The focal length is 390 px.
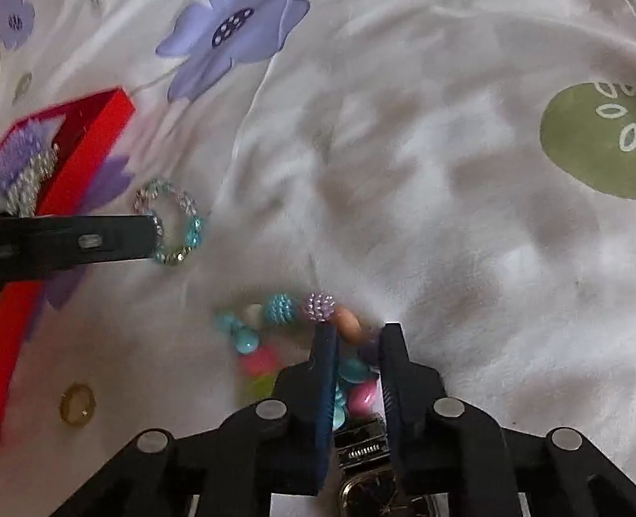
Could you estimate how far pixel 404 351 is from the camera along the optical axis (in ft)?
0.343

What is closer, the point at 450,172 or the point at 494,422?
the point at 494,422

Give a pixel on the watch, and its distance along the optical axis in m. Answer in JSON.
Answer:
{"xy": [389, 502], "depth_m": 0.097}

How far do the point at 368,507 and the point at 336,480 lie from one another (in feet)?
0.046

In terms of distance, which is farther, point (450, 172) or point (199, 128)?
point (199, 128)

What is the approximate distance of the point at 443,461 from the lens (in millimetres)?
68

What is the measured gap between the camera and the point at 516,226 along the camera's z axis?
12.5cm

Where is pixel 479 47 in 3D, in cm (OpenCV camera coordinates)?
(8.4, -11.1, 17.0)

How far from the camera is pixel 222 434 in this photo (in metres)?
0.073

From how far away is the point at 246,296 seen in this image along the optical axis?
0.154m

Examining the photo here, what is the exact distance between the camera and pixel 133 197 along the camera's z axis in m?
0.231

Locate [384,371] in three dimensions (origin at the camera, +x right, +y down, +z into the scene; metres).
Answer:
(0.017, 0.030, 0.101)

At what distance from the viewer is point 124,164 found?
0.864 feet

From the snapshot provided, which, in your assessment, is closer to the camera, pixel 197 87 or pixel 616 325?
pixel 616 325

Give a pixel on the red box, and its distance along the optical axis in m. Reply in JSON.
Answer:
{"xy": [76, 159], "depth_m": 0.239}

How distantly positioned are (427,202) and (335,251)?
4.0 centimetres

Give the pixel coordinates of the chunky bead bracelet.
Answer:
(283, 338)

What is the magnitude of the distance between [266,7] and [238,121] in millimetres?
128

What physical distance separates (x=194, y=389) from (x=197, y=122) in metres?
0.178

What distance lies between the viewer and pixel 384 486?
0.330ft
